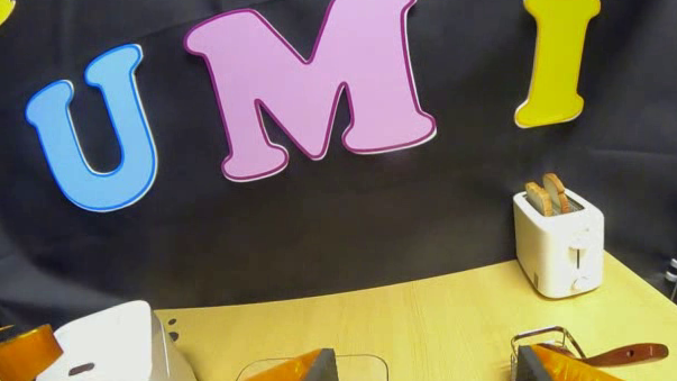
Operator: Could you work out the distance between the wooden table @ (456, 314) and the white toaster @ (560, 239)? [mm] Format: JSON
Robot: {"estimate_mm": 232}
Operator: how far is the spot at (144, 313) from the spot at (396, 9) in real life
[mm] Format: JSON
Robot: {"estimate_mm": 593}
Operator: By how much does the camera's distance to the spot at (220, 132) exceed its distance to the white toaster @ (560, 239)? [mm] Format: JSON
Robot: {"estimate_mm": 77}
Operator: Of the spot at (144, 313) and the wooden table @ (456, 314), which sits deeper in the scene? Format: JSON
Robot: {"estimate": "wooden table @ (456, 314)"}
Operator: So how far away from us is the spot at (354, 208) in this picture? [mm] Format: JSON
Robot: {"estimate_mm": 622}
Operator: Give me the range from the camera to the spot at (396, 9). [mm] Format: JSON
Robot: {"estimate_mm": 459}
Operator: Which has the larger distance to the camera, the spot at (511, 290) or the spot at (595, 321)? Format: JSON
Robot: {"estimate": "spot at (511, 290)"}
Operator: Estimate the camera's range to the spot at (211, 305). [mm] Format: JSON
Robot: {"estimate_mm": 748}
